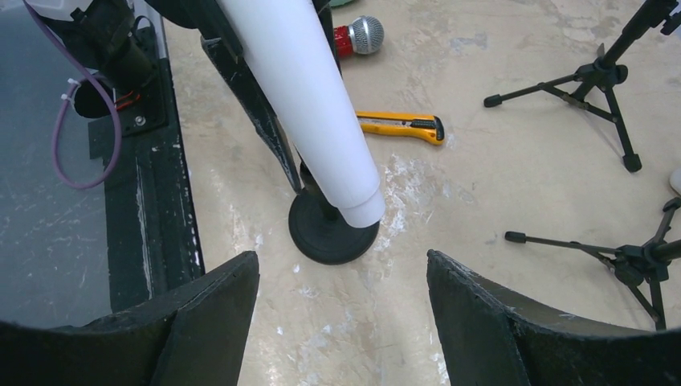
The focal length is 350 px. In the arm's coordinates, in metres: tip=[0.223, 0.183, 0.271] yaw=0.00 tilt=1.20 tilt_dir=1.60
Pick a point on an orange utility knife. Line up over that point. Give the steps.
Orange utility knife: pixel (384, 124)
Going straight down, the gripper lands at: (364, 309)
Offset right in the image: about 0.031 m
Offset up in the image: about 0.228 m
Image right, in the arm's axes = (cos(yaw), sin(yaw)) = (cos(0.00), sin(0.00)) = (1.000, 0.000)
Image up, in the arm's axes = (-sin(yaw), cos(yaw)) = (0.000, 1.000)
Move = offset right * image right + offset up * image up = 0.031 * (1.000, 0.000) + 0.228 * (0.000, 1.000) = (0.031, 0.228) m
Target = tip + move = (0.223, 0.183) + (0.031, 0.228) = (0.254, 0.411) m
Distance to move = sqrt(0.031^2 + 0.228^2) = 0.230 m
Already lined up (within 0.02 m)? 0.230 >= 0.02, so no
